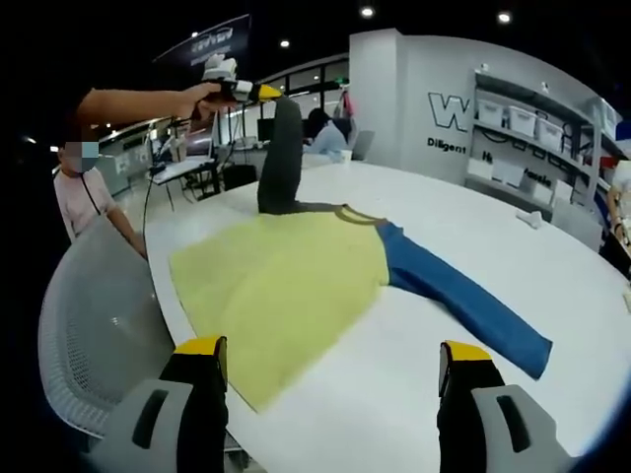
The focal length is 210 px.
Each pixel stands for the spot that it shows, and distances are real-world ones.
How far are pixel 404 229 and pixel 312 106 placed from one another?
4152 mm

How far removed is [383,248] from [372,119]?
8.453 ft

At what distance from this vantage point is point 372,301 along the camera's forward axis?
27.2 cm

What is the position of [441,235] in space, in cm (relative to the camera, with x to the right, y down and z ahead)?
(26.6, -2.7, 43.5)

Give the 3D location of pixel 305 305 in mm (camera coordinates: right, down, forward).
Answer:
(-28, 78, 266)

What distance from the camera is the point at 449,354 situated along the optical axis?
0.082 metres

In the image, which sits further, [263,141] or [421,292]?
[263,141]

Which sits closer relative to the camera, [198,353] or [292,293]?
[198,353]

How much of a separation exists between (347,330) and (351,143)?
2649 millimetres

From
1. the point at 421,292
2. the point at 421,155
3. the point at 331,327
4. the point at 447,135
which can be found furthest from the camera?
the point at 421,155

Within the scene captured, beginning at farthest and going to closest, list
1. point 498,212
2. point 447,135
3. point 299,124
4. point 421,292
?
point 447,135, point 498,212, point 299,124, point 421,292

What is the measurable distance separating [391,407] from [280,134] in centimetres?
49.4

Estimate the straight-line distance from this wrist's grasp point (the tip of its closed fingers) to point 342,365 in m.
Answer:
0.096

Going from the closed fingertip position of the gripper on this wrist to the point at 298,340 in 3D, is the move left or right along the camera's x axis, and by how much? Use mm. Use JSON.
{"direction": "left", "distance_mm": 44}

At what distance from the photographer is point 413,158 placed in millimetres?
2405

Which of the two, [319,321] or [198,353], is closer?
[198,353]

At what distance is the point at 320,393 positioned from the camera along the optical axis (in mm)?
166

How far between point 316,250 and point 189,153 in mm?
917

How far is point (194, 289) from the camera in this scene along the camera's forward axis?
11.04 inches

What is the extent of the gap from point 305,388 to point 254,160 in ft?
9.053

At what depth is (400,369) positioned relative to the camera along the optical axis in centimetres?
18.5

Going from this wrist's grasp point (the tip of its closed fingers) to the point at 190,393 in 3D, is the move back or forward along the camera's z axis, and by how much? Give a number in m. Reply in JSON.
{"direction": "back", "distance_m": 0.078}

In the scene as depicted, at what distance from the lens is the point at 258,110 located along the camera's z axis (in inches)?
173.97

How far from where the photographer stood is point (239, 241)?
1.316 ft

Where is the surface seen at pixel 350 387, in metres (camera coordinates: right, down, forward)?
(0.023, 0.139, 0.171)

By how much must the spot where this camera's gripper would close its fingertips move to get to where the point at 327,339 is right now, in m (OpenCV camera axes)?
(-0.010, 0.050, 0.094)

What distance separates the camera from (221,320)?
236mm
